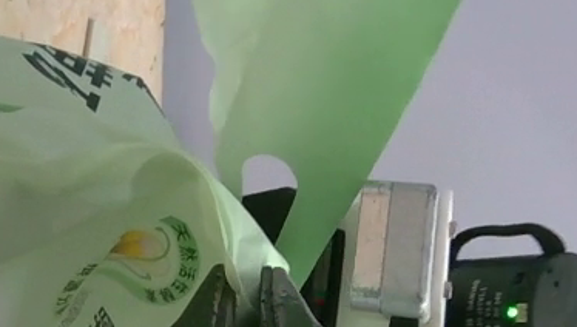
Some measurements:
Query: Estimate the true distance between point <576, 278> and point <556, 80>. Measure in cm. Reply in plain English.
Result: The estimated distance from point <556, 80> to point <576, 278> is 68.9cm.
Query: Estimate the true distance between point <563, 34> and point <93, 253>. Measure in cm. Reply in plain English.
Result: The estimated distance from point <93, 253> to point <563, 34> is 84.1cm.
Query: Estimate the true distance between point <520, 111> and point <48, 185>. Measure in cm. Reply in plain English.
Result: The estimated distance from point <48, 185> to point <520, 111> is 84.6cm.
Query: How far into the scene is point <48, 185>, counting from the camera? Measure in cm. Reply in plain English.
Result: Point <48, 185> lies at roughly 15.7cm from the camera.
Query: Find out if point <563, 34> is farther than 140cm from the camera
Result: No
Query: is point <570, 198> nearer to camera compared to point <576, 278>
Result: No
